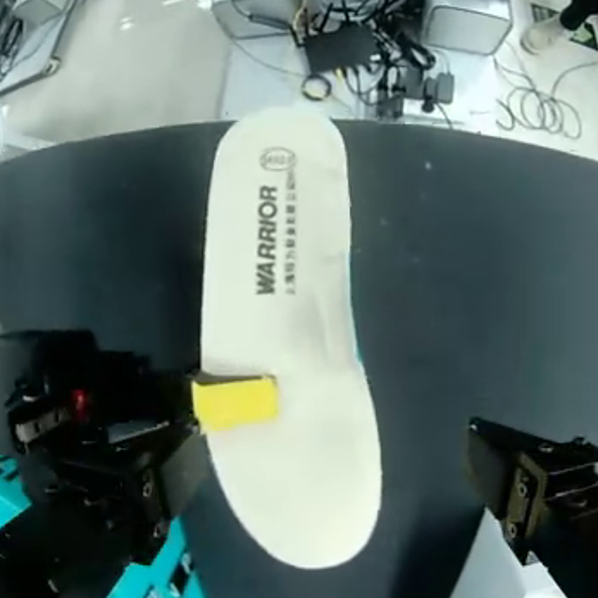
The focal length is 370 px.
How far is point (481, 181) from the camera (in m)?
0.295
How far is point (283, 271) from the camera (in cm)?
16.3
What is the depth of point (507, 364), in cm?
31.5
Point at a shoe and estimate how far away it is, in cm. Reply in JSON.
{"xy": [541, 35], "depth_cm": 84.7}
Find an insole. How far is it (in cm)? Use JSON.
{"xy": [300, 479], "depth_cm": 16.5}
